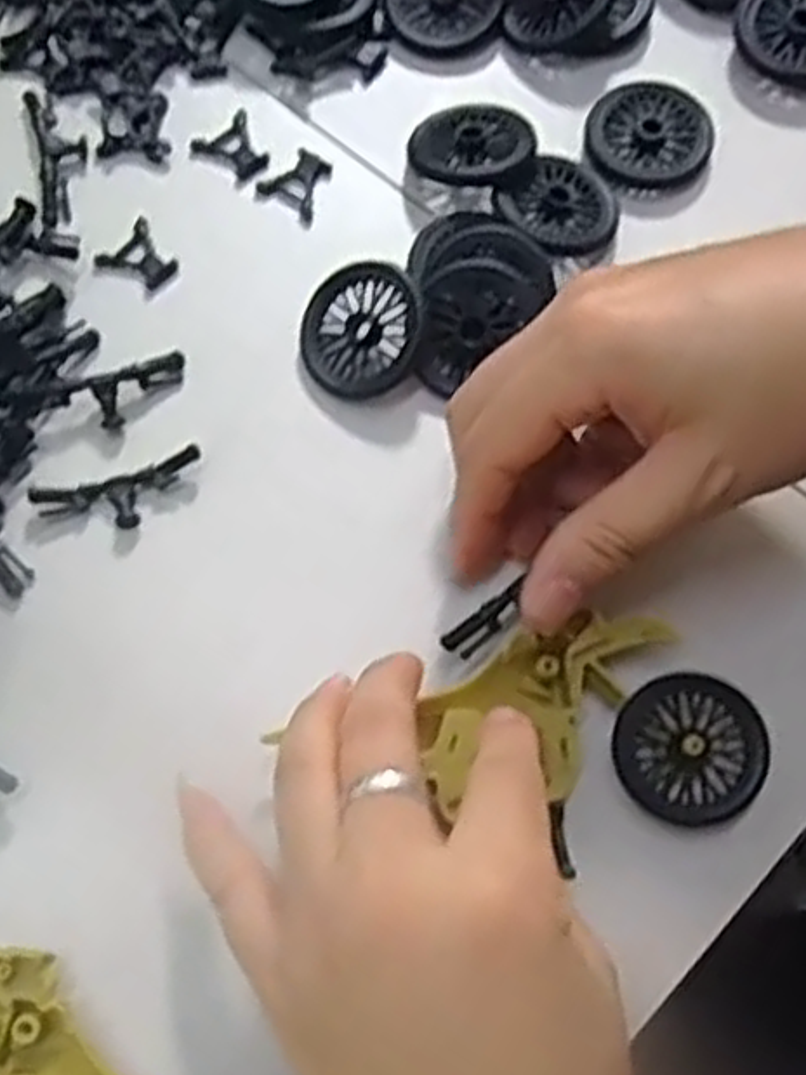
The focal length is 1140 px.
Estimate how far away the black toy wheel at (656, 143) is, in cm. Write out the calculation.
Edge pixels: (583, 138), (714, 138)
True size ≈ 4.0 cm
Size in pixels = 714 - 583 = 131 px
Depth = focal length × true size / size in pixels = 1140 × 4.0 / 131 = 34.8 cm
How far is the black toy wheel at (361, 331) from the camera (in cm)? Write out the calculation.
Edge pixels: (361, 261), (361, 402)
True size ≈ 4.1 cm
Size in pixels = 402 - 261 = 141 px
Depth = focal length × true size / size in pixels = 1140 × 4.1 / 141 = 33.1 cm
